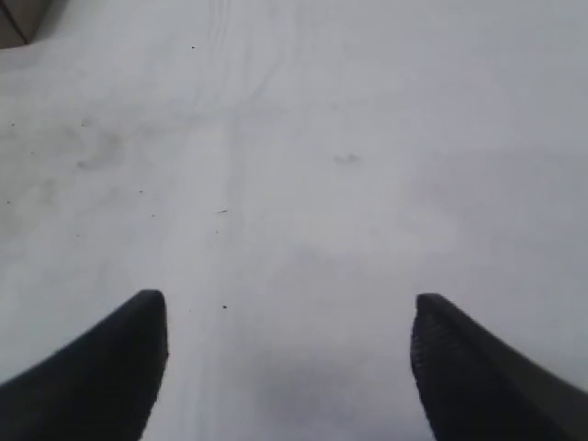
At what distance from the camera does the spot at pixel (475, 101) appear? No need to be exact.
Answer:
About 24 cm.
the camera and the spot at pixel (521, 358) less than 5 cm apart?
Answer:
No.
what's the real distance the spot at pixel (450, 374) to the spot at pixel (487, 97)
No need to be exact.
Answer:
About 18 cm.
